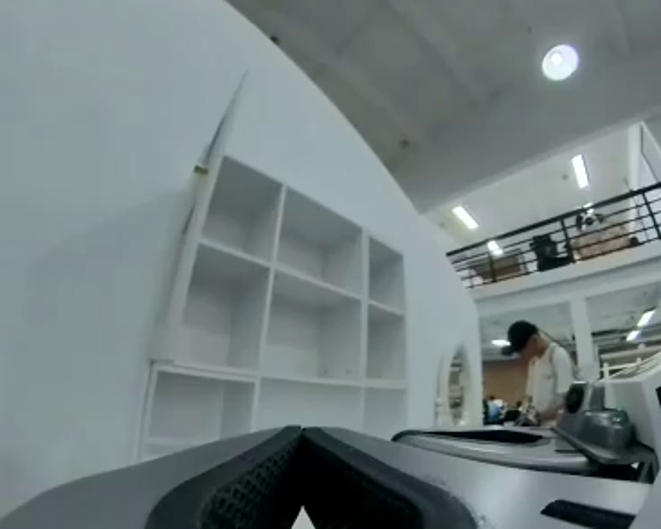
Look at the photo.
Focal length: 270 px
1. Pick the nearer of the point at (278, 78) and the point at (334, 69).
the point at (278, 78)
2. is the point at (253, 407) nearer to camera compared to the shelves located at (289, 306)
yes
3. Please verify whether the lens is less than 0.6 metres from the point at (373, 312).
no
